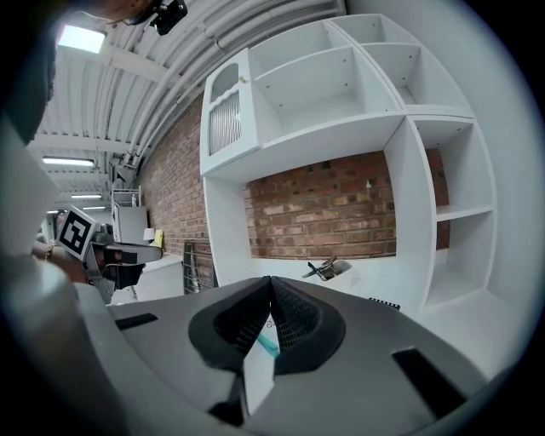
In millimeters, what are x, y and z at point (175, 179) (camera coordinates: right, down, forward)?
(-1083, -413, 1226)

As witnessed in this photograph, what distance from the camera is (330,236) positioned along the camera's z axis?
1.894 ft

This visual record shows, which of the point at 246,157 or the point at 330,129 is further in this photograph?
the point at 246,157

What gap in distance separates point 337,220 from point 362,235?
0.441 ft

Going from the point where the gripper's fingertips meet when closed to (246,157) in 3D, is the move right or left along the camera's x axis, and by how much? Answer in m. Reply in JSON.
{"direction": "left", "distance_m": 0.079}

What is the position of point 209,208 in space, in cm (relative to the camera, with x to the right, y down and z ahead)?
(-25.9, -3.3, 50.6)

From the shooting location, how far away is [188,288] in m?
0.98

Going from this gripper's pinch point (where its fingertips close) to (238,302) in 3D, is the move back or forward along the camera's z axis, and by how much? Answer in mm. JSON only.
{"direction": "back", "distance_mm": 39}

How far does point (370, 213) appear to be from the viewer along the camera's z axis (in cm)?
49.2

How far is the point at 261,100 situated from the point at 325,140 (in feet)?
0.99

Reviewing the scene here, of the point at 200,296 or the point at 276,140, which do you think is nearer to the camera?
the point at 200,296

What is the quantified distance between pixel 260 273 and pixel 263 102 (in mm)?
799

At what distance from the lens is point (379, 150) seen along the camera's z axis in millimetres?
390

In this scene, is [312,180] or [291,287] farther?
[312,180]

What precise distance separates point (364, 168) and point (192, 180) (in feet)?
4.18

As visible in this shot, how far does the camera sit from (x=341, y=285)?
1.294 feet

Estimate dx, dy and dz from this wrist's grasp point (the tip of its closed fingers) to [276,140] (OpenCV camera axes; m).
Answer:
(0.019, -0.272, 0.235)

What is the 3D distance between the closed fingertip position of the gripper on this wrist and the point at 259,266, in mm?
605

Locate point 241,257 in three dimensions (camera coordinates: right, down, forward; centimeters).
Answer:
(-15.9, 21.4, 63.7)

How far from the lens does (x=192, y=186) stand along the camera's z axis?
1064 millimetres

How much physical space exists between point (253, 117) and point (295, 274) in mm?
642

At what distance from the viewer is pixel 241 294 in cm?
7.7

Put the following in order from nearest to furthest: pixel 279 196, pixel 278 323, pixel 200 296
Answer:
pixel 200 296 → pixel 278 323 → pixel 279 196

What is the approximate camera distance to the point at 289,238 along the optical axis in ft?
2.21

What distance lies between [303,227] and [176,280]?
4.136 ft

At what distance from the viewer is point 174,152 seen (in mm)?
1259

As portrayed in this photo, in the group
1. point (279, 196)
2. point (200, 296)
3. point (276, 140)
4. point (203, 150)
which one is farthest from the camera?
point (279, 196)
